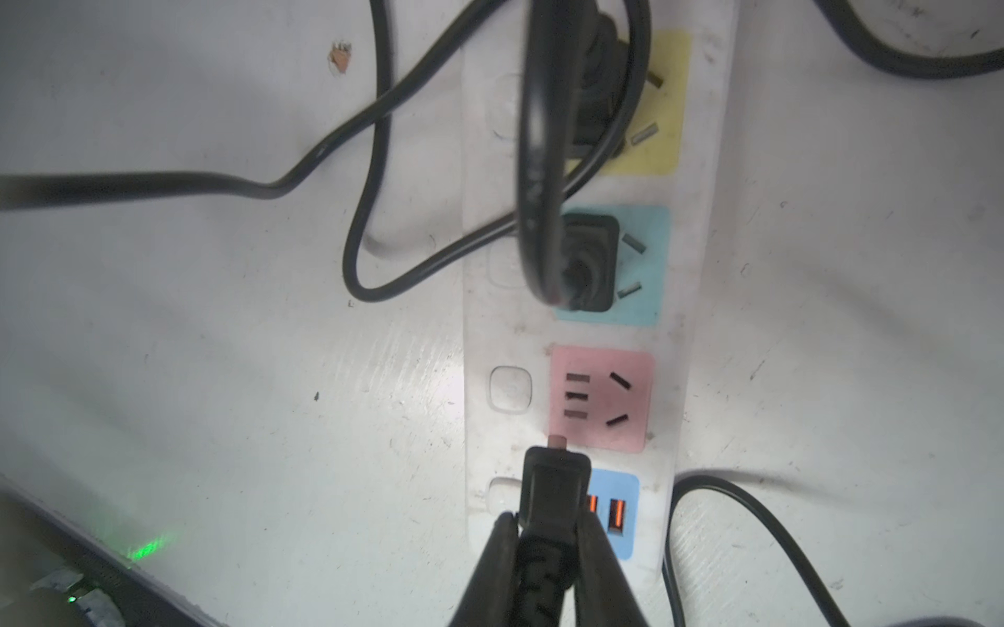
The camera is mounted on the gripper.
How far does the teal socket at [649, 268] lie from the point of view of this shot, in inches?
Approx. 4 inches.
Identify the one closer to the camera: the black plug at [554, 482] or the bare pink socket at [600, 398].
The black plug.
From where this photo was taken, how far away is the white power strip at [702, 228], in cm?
Approx. 11 centimetres.
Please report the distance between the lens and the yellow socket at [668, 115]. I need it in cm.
Approx. 10 centimetres.
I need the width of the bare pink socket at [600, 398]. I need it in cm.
Approx. 3 centimetres.
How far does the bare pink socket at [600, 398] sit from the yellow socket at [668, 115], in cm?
Approx. 8 centimetres.
